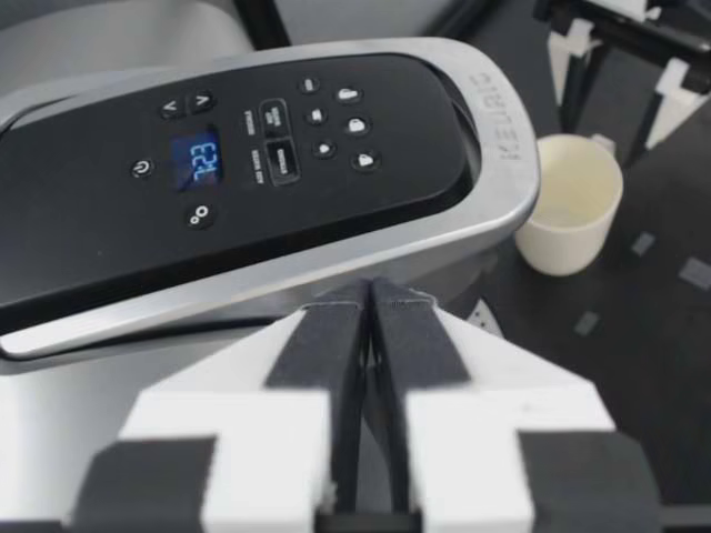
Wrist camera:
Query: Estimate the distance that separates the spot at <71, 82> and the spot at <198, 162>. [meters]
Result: Close to 0.080 m.
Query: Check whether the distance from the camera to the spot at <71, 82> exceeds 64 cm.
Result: nope
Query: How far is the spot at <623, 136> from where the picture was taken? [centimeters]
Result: About 57.5 cm.
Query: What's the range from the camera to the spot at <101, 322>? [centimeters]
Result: Depth: 23.2 cm.
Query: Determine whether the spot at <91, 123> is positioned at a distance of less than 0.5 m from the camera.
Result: yep
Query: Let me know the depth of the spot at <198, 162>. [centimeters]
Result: About 25.1 cm.
